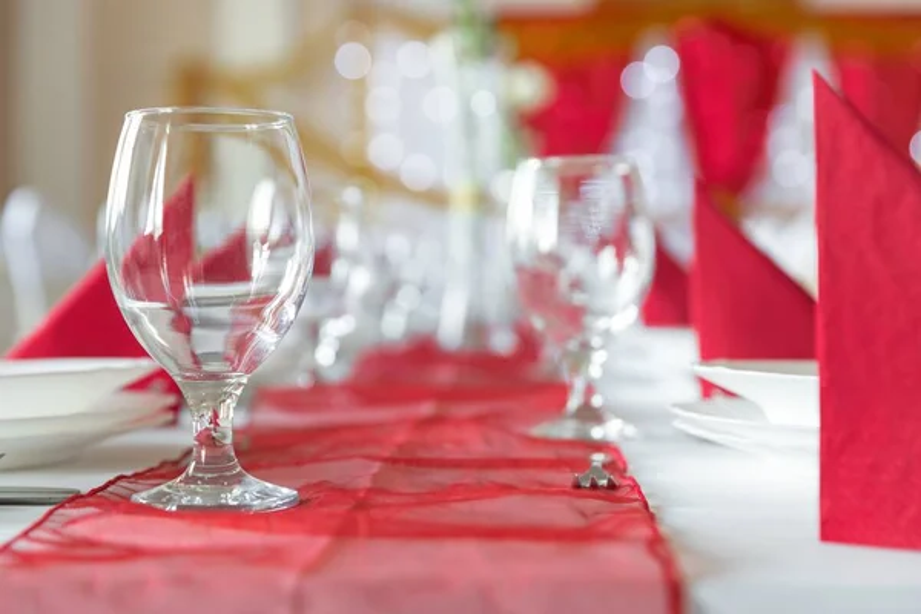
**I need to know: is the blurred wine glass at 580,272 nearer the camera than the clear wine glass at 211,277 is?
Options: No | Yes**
No

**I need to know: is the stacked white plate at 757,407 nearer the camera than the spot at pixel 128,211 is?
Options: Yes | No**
No

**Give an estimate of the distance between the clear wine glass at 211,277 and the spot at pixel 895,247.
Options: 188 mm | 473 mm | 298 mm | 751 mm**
298 mm

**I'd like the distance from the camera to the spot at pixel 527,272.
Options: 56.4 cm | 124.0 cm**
124.0 cm

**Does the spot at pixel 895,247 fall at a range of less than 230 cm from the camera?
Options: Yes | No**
Yes

